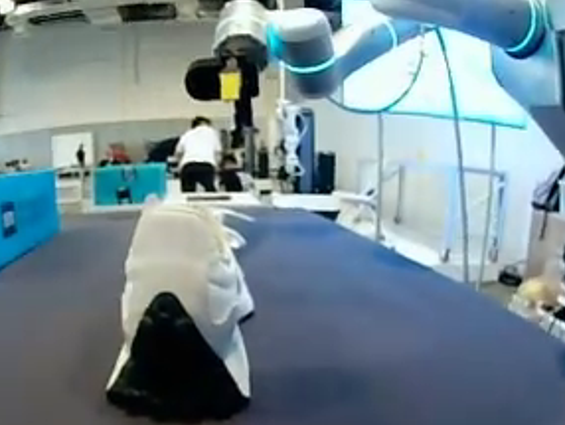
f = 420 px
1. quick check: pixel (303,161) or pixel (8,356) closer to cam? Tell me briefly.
From the camera's viewpoint, the closer of pixel (303,161) and pixel (8,356) is pixel (8,356).
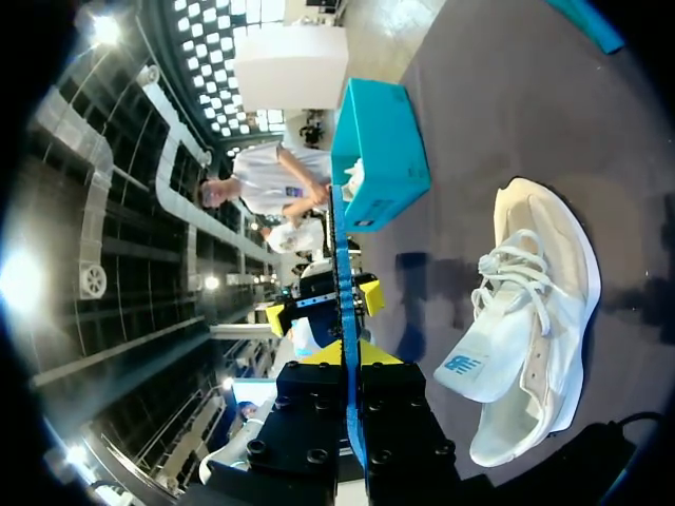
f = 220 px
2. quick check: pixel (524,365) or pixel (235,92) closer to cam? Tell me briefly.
From the camera's viewpoint, the closer of pixel (524,365) and pixel (235,92) is pixel (524,365).
